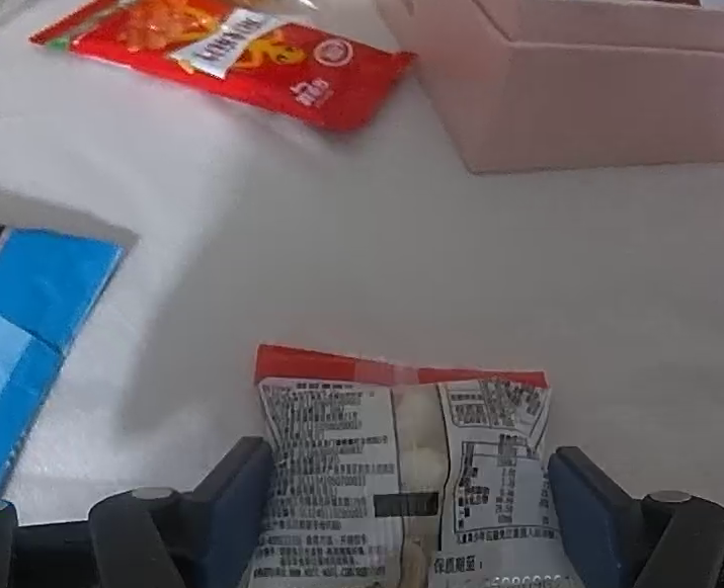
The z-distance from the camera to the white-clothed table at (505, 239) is 233 mm.
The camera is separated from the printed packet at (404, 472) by 145 mm.
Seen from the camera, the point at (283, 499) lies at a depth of 141 mm.
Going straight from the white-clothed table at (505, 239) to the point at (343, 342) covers 67 mm.
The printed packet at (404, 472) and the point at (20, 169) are 164 mm apart.
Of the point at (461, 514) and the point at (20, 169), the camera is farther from the point at (20, 169).
